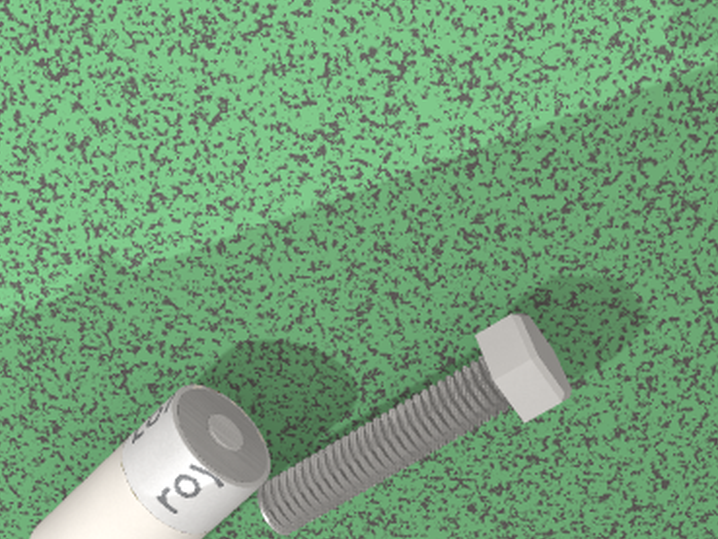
How far away from the viewer does the bolt at (423, 425) sit?
(a) 93 mm
(b) 431 mm
(c) 258 mm
(d) 155 mm
c
The battery at (148, 503) and the bolt at (423, 425): distance?
(a) 36 mm
(b) 71 mm
b
Give me the depth of the battery at (148, 503).
(a) 257 mm
(b) 163 mm
a
